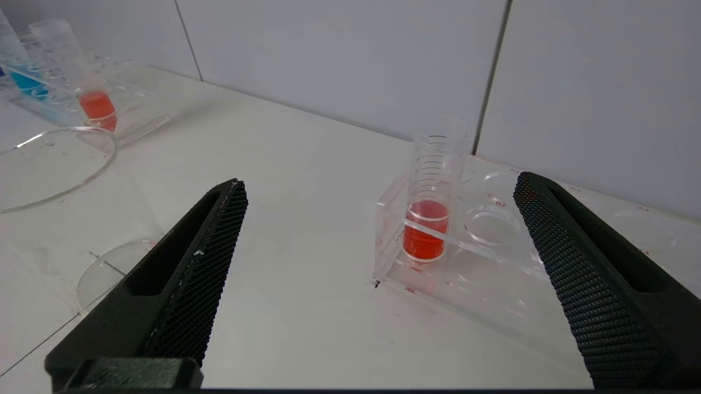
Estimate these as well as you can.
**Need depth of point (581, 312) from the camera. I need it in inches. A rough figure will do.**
3 inches

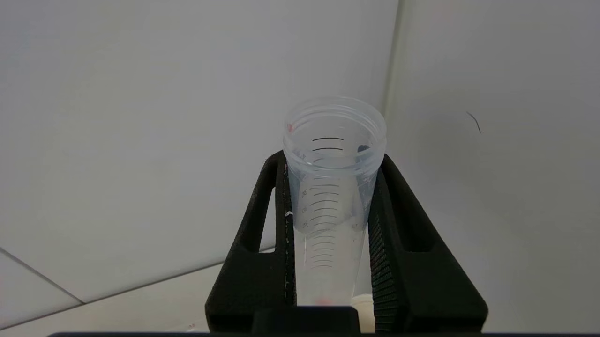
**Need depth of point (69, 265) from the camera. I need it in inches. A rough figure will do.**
13 inches

